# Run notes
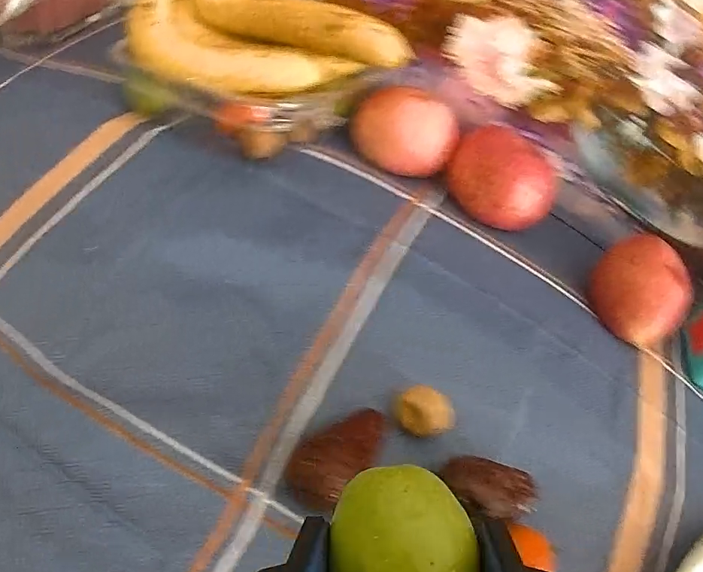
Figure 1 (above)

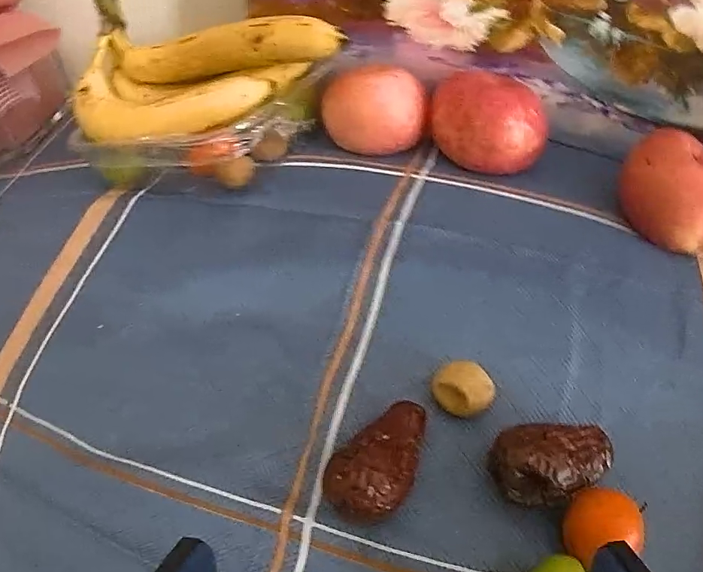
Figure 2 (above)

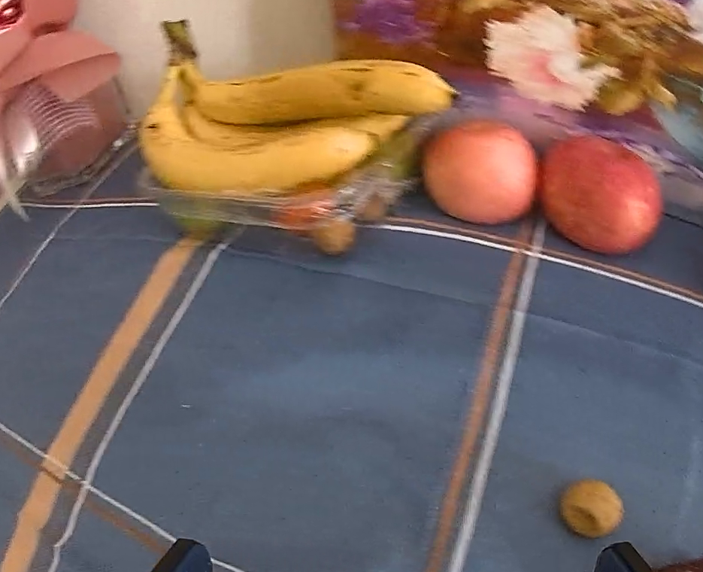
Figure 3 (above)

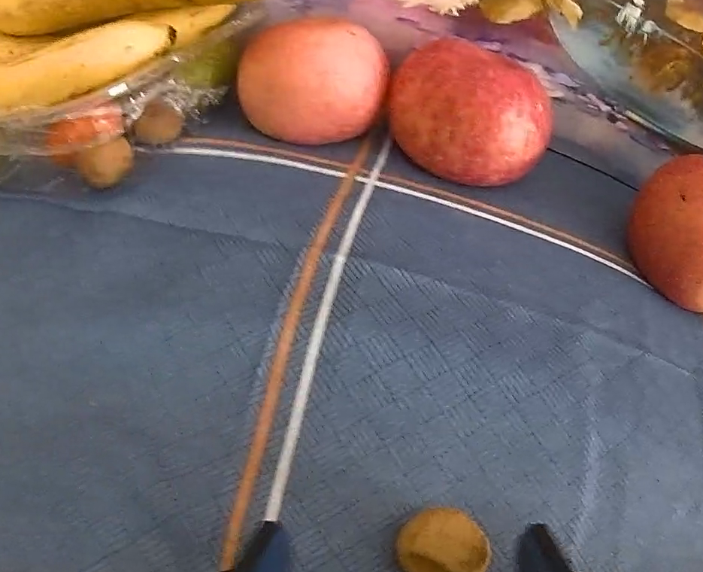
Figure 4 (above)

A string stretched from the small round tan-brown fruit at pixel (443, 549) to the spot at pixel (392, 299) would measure 8.7 centimetres.
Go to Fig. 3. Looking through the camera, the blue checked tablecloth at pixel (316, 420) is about 20.8 centimetres away.
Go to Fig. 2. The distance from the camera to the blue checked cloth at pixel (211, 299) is 24.1 centimetres.
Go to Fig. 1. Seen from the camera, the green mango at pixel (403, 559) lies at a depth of 8.5 centimetres.
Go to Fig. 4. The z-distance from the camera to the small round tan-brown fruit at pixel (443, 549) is 10.2 centimetres.
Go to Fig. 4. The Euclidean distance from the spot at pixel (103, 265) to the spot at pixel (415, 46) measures 18.8 centimetres.
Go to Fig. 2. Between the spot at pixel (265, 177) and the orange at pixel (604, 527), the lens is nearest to the orange at pixel (604, 527).
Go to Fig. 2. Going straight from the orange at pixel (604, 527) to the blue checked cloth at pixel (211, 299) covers 21.3 centimetres.
